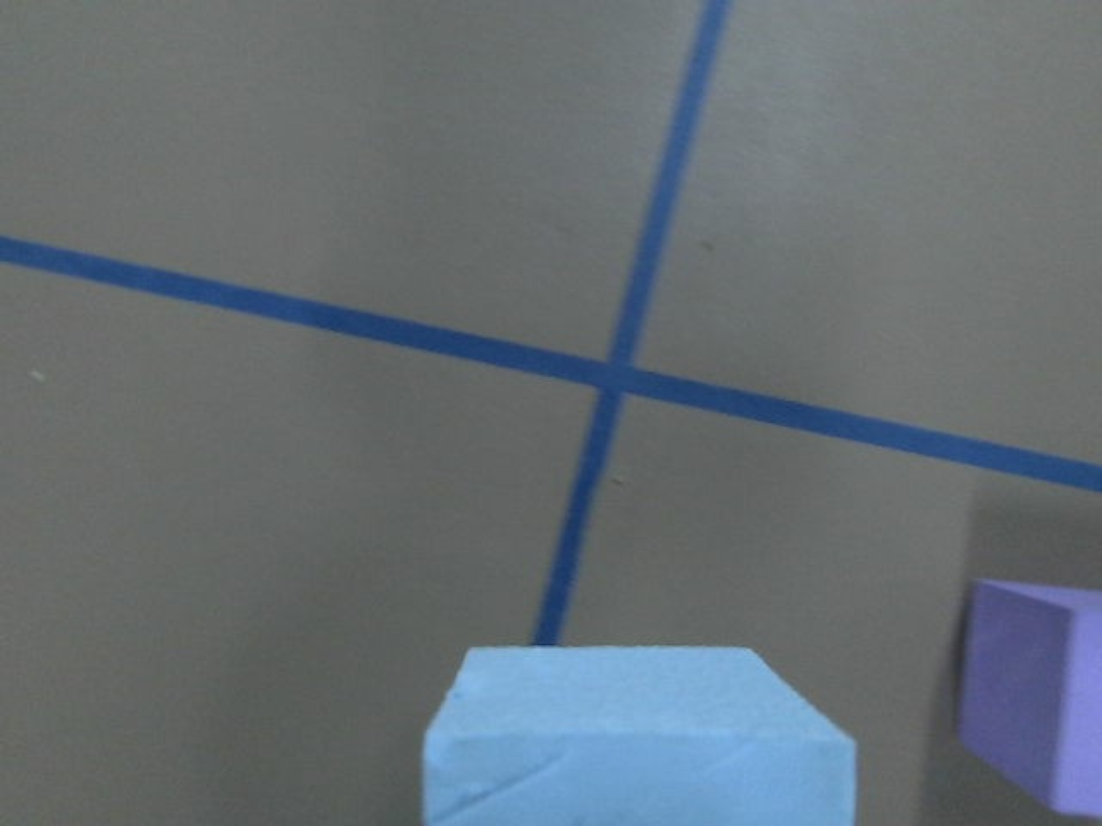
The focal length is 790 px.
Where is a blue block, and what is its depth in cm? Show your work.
Pixel: (544, 735)
Endpoints: (426, 736), (846, 736)
Span in the image = 846 − 426 = 420 px
True span ≈ 5.7 cm
Distance = focal length × true span / span in the image = 790 × 5.7 / 420 = 10.7 cm
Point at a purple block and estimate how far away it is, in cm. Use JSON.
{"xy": [1030, 701], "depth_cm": 24.3}
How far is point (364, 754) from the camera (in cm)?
28.9
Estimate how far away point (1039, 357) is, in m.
0.29
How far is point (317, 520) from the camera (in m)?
0.29
